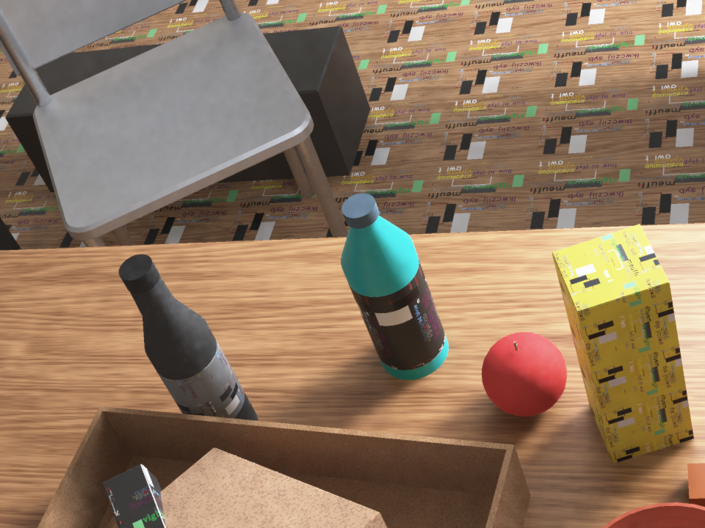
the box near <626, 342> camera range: 984 millimeters
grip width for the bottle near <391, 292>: 65 millimeters
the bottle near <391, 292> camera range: 1129 millimeters
